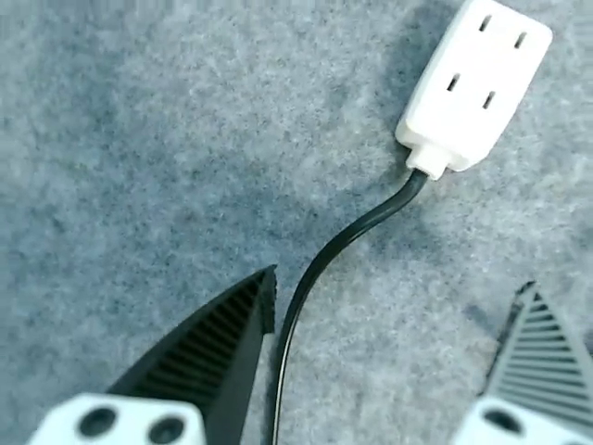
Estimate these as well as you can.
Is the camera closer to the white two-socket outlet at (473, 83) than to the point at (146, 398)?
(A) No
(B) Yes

(A)

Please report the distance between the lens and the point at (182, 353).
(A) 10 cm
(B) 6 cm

(A)

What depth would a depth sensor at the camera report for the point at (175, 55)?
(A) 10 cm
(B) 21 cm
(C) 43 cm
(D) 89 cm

(B)

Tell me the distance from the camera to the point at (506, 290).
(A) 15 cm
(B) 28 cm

(A)

